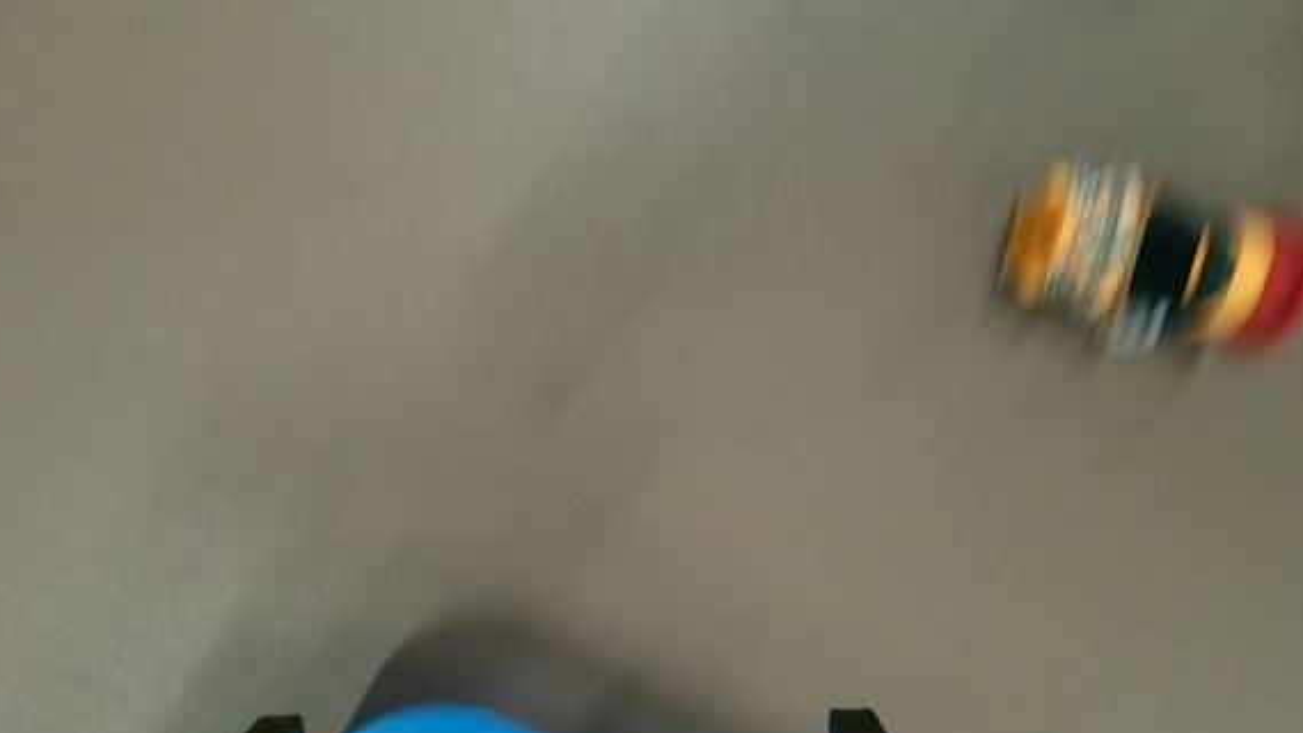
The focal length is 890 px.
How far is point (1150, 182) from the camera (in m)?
0.269
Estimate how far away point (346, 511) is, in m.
0.252
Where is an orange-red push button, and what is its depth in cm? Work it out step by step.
Location: (1162, 266)
Edge pixels: (1136, 351), (1181, 198)
Apparent span = sqrt((1181 - 1136)^2 + (351 - 198)^2) = 159 px
True span: about 4.4 cm
Distance from the camera = focal length * true span / apparent span = 890 * 4.4 / 159 = 24.6 cm
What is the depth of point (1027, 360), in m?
0.272
